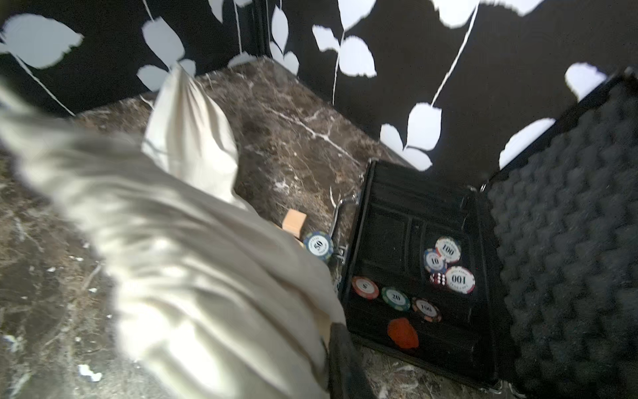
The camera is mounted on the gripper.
Question: How far forward is the loose chip, measured from the fingertips along where the gripper points?
(A) 176mm
(B) 110mm
(C) 281mm
Answer: A

Question: Please report the left/right offset of the loose chip from the gripper.
Answer: right 2mm

